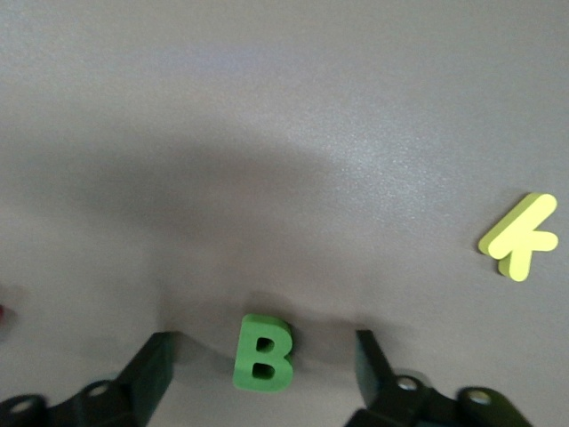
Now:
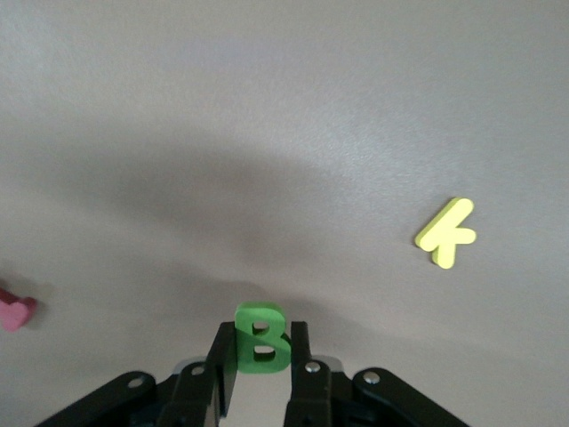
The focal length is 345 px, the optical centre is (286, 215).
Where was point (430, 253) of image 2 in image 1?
[497, 262]
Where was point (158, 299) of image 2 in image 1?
[154, 310]
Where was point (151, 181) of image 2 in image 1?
[148, 162]
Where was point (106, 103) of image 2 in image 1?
[93, 62]
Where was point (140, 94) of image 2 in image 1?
[136, 51]
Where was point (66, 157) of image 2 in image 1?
[42, 129]
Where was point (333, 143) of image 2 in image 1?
[380, 119]
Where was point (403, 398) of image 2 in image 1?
on the gripper
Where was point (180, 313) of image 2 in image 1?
[180, 328]
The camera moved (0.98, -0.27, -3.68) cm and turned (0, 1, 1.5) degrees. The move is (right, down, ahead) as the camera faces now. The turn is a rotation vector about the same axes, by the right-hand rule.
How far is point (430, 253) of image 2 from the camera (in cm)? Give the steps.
In image 1: (497, 262)
Lens distortion: small
Corrected for the turn = (497, 262) rotated by (0, -1, -1.5) degrees = (490, 256)
Disparity in x = 490 − 430 = 60 px
Pixels from centre = 490 − 286 = 204 px
Depth = (focal length × move right − pixels from centre × move ahead) / disparity = (345 × 0.98 − 204 × (-3.68)) / 60 = (338.1 − (-750.72)) / 60 = 1088.82 / 60 = 18.1 cm
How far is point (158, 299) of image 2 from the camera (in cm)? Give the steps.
In image 1: (154, 310)
Lens distortion: small
Corrected for the turn = (154, 310) rotated by (0, -1, -1.5) degrees = (150, 314)
Disparity in y = 314 − 299 = 15 px
Pixels from centre = 314 − 215 = 99 px
Depth = (focal length × move down − pixels from centre × move ahead) / disparity = (345 × (-0.27) − 99 × (-3.68)) / 15 = (-93.15 − (-364.32)) / 15 = 271.17 / 15 = 18.1 cm
